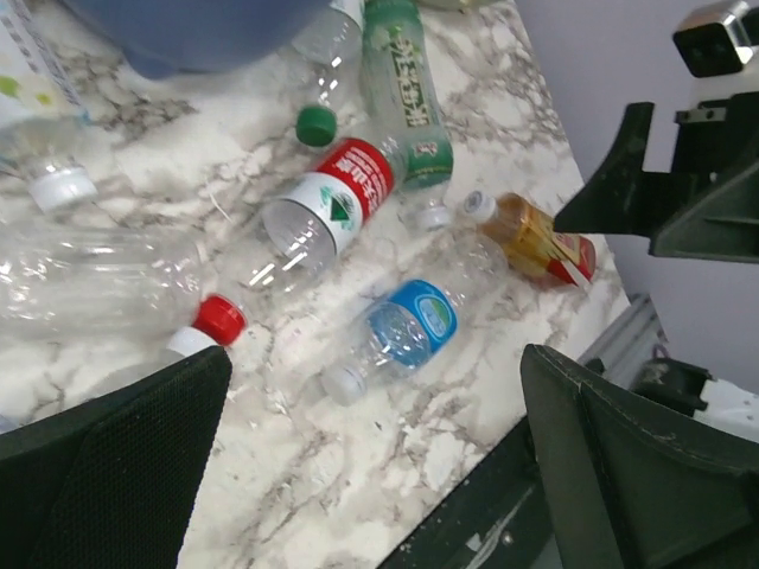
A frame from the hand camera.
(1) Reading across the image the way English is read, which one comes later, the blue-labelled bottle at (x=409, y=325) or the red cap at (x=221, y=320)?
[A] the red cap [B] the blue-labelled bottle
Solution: B
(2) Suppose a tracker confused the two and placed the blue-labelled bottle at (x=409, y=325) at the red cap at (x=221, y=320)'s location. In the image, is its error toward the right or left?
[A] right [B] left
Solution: B
